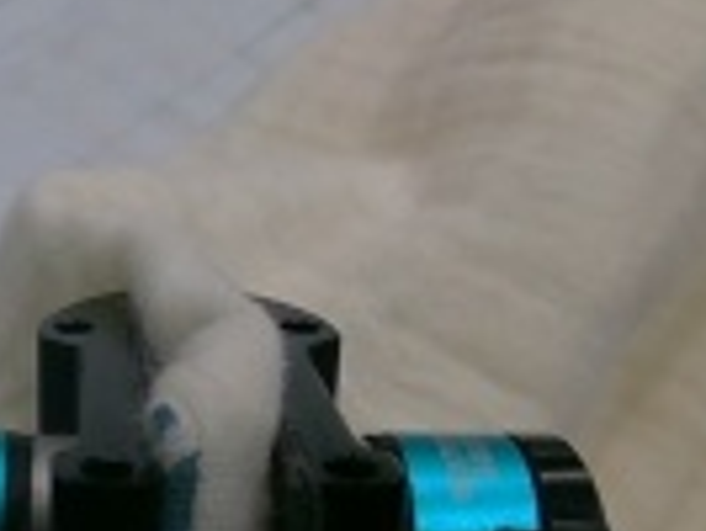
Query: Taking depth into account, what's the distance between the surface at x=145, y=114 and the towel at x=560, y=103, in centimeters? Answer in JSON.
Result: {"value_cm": 6.3}
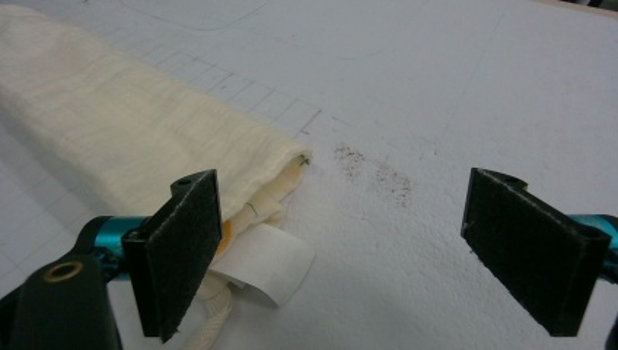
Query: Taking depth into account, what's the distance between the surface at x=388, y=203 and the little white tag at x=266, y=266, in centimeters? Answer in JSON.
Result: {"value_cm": 6.9}
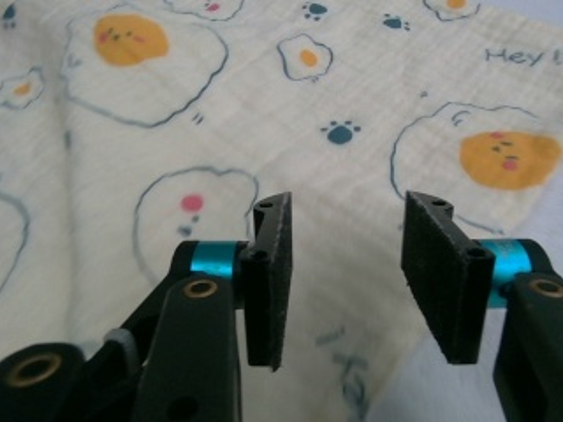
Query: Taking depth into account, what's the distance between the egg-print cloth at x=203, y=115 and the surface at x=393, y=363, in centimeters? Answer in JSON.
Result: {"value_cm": 13.3}
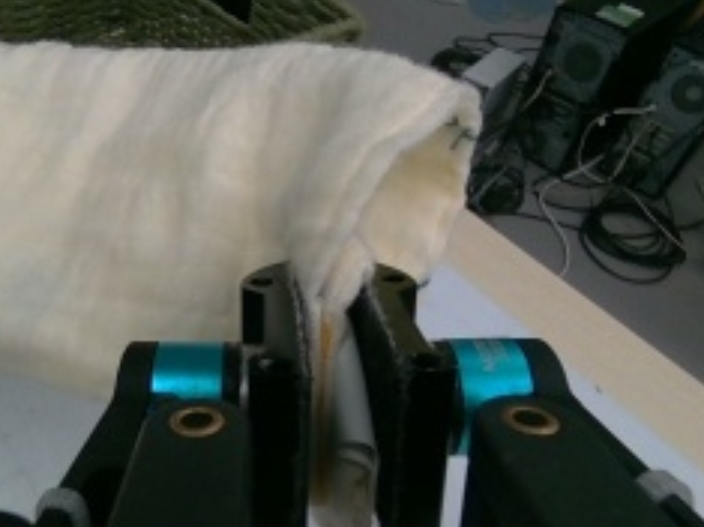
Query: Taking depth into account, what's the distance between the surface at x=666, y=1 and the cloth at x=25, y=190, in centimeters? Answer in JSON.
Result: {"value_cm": 169.0}
